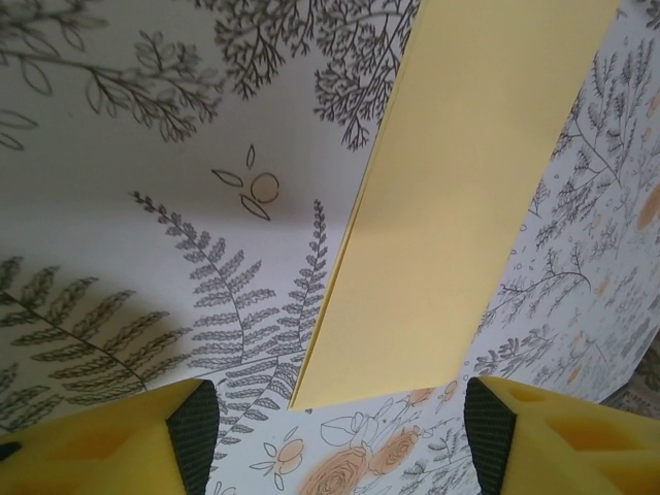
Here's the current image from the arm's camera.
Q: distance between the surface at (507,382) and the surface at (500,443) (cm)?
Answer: 1.4 centimetres
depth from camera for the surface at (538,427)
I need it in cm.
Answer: 6.6 centimetres
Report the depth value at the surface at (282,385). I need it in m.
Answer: 0.126 metres
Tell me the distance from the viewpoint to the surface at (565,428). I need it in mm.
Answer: 70 millimetres
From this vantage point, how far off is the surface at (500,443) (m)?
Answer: 0.075 metres
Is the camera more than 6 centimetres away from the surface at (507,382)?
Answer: yes
